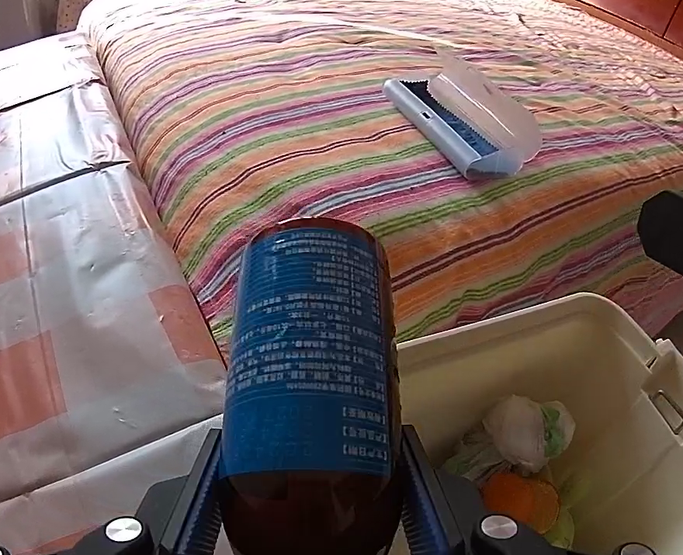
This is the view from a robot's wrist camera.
1. Find the blue label. Give the pixel, then the depth in inches.
<308, 349>, 3.9 inches
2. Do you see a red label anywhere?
no
3. What's nearer the camera in this picture, the spot at pixel <35, 400> or the spot at pixel <223, 518>?
spot at pixel <223, 518>
4. Am I right that the spot at pixel <133, 164> is closer to the camera than the spot at pixel <48, 217>, or not?
no
5. Let me know the depth of the brown bottle. Answer in inches. Leave out the unit.
3.6
